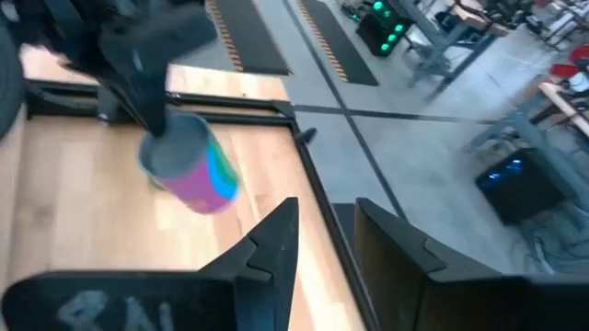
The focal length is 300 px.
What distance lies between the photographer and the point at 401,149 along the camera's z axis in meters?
2.53

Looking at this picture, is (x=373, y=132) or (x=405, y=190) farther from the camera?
(x=373, y=132)

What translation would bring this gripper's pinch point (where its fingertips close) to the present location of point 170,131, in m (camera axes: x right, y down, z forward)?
(-0.120, -0.046, 0.155)

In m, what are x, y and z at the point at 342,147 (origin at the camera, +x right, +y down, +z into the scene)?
(0.361, -0.113, 2.217)

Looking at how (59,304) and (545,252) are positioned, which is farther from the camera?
(545,252)

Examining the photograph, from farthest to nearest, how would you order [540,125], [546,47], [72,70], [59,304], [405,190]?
[546,47]
[540,125]
[405,190]
[72,70]
[59,304]

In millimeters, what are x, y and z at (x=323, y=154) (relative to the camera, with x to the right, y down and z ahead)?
(205, -61, 2088)

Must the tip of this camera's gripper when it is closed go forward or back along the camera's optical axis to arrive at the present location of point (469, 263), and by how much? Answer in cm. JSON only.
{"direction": "back", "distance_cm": 4.7}

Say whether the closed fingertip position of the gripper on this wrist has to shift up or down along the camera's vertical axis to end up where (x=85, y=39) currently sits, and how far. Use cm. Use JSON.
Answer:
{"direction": "up", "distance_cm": 10.1}

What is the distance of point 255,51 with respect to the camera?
2.48 meters

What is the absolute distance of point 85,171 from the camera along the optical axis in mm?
509

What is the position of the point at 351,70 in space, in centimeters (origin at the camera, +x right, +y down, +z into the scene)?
(56.9, -92.4, 297.3)

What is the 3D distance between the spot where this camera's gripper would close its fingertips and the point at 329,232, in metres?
0.56

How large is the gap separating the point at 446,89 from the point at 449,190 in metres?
1.77

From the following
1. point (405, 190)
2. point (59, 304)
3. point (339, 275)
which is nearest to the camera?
point (59, 304)

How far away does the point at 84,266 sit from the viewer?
432 mm

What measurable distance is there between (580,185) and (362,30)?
260.8 centimetres

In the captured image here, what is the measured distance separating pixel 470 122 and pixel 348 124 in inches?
74.64

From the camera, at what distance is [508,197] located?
8.182 ft

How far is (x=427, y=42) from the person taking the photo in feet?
12.58

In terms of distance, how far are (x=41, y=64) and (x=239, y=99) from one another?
1.320ft

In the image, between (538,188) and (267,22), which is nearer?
(538,188)

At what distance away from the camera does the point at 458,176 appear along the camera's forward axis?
265.8 centimetres

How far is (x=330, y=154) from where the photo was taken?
2.11 m

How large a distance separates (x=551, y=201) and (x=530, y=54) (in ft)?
13.39

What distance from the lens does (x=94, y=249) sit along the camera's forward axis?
44.9cm

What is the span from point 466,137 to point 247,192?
3210 millimetres
